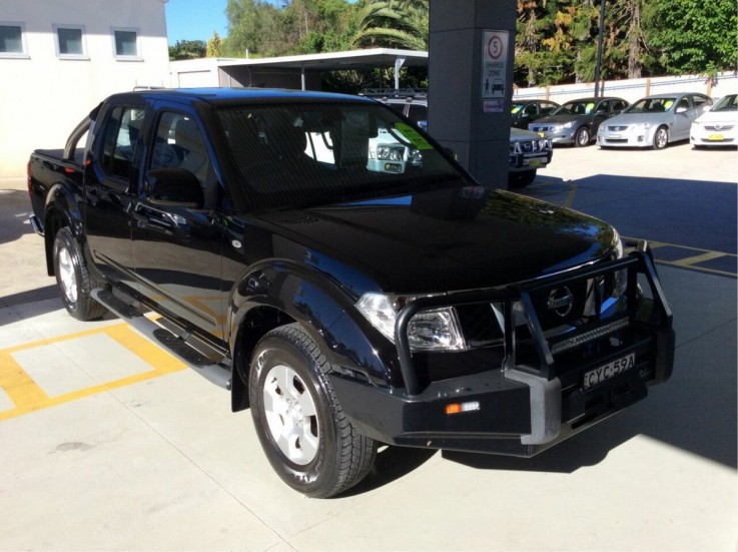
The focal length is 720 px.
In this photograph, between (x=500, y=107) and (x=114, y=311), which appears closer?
(x=114, y=311)

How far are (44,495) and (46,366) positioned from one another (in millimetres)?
1874

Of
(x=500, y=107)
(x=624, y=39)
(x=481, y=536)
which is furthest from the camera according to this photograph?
(x=624, y=39)

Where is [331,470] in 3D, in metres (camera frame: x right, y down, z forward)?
(-0.16, 0.86, 3.18)

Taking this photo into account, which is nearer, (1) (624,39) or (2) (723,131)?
(2) (723,131)

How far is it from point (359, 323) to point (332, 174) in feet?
4.72

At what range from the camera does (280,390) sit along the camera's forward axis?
136 inches

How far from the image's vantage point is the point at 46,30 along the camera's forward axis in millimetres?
16391

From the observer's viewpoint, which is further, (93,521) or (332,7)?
(332,7)

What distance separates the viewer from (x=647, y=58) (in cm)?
3619

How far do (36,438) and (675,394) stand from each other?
387 cm

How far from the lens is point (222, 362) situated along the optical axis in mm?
4109

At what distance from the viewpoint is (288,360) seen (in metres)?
3.27

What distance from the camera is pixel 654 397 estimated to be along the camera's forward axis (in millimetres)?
4465

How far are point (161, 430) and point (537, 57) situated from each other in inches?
1554

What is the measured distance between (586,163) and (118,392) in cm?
1508

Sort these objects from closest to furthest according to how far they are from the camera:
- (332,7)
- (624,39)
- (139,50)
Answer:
(139,50), (624,39), (332,7)

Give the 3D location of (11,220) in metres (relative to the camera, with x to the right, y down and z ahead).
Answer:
(-5.53, -0.85, 11.06)

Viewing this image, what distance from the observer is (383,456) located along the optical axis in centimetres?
382

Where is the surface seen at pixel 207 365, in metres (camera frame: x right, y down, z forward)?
(-0.92, 0.51, 4.07)

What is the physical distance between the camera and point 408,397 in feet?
9.19

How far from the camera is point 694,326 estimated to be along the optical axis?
222 inches

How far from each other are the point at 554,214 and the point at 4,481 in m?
3.22
